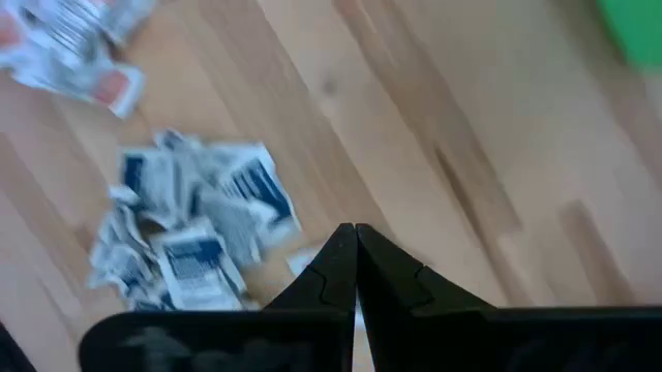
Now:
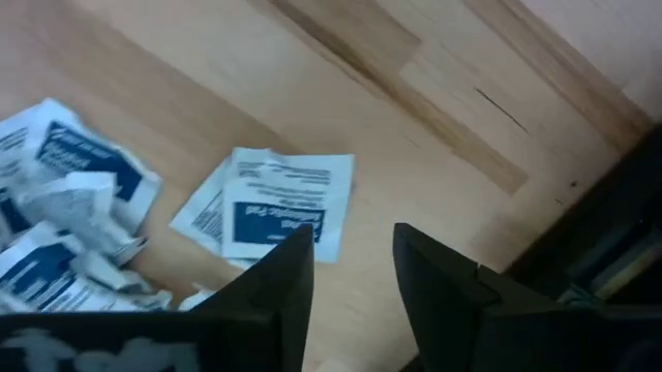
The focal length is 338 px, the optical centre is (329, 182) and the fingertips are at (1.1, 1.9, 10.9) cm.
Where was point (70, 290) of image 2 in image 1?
[208, 275]
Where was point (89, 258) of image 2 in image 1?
[227, 258]
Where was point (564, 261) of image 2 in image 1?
out of view
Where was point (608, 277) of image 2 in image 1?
out of view
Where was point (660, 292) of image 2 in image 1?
out of view
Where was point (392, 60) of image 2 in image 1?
[495, 225]
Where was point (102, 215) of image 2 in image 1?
[253, 233]
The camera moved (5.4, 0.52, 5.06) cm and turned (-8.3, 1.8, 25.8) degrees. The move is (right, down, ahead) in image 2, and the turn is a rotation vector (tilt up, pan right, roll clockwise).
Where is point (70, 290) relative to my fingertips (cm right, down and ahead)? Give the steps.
Match in image 1: (208, 275)
Lens distortion: small
Corrected for the turn = (208, 275) rotated by (8.3, -1.8, -25.8) degrees = (242, 270)
Shift in x = 242 − 70 = 172 px
Pixels from centre = 242 − 329 = -87 px
Depth = (focal length × move right − pixels from centre × move ahead) / shift = (338 × 5.4 − (-87) × 5.06) / 172 = (1825.2 − (-440.22)) / 172 = 2265.42 / 172 = 13.2 cm
Right of the camera ≈ -10.3 cm
Down from the camera ≈ 4.3 cm
From the fingertips = (right, down, depth) − fingertips = (-10.3, 4.3, 13.2) − (1.1, 1.9, 10.9) = (-11.4, 2.4, 2.3) cm
Would closing now pinch that exact spot? no
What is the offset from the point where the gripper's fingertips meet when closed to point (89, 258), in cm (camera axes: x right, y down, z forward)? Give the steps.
Match in image 1: (227, 258)
Lens distortion: small
Corrected for the turn = (227, 258) rotated by (8.3, -1.8, -25.8) degrees = (251, 248)
Shift in x = 251 − 89 = 162 px
Pixels from centre = 251 − 329 = -78 px
Depth = (focal length × move right − pixels from centre × move ahead) / shift = (338 × 5.4 − (-78) × 5.06) / 162 = (1825.2 − (-394.68)) / 162 = 2219.88 / 162 = 13.7 cm
Right of the camera ≈ -9.9 cm
Down from the camera ≈ 3.1 cm
From the fingertips = (right, down, depth) − fingertips = (-9.9, 3.1, 13.7) − (1.1, 1.9, 10.9) = (-11.0, 1.2, 2.8) cm
Would closing now pinch that exact spot? no
